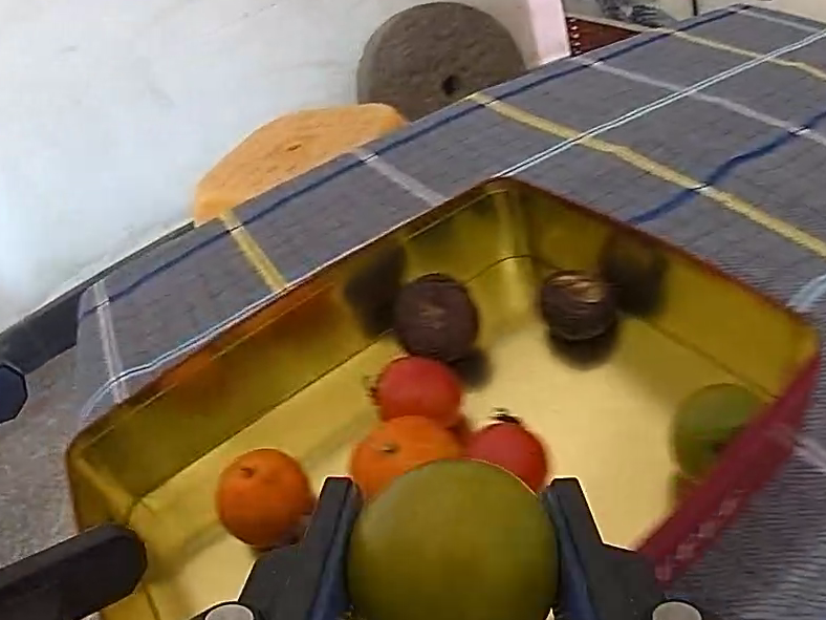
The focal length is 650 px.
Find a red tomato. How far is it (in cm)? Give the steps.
Pixel: (508, 445)
Opposite edges: (478, 431), (547, 466)
Span in pixels = sqrt((547 - 478)^2 + (466 - 431)^2) = 77 px
Actual span ≈ 2.6 cm
Distance = focal length * actual span / span in pixels = 650 * 2.6 / 77 = 21.9 cm
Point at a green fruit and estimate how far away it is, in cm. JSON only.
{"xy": [456, 549], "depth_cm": 9.5}
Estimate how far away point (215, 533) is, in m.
0.241
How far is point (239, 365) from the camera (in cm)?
26.3
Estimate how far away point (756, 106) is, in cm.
40.3
